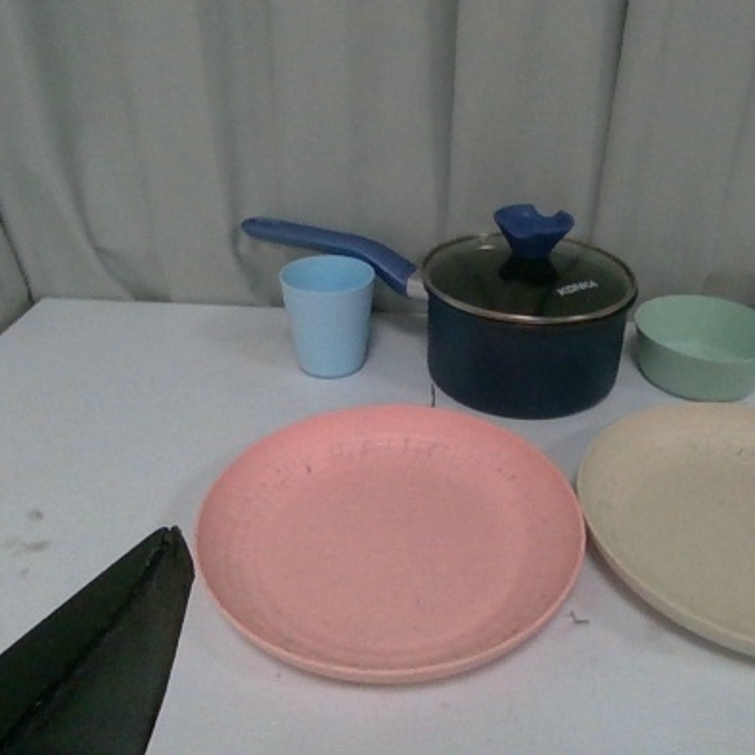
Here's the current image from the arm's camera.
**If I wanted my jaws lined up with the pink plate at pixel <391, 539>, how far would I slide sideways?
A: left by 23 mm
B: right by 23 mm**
A

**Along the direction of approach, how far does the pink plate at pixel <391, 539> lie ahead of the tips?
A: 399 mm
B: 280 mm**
B

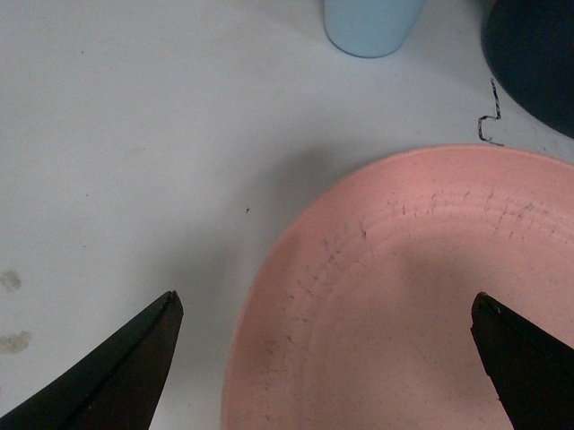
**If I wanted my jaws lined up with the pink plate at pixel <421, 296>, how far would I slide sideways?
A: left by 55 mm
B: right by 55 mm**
B

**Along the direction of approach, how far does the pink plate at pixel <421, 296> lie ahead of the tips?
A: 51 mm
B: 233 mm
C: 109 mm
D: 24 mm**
A

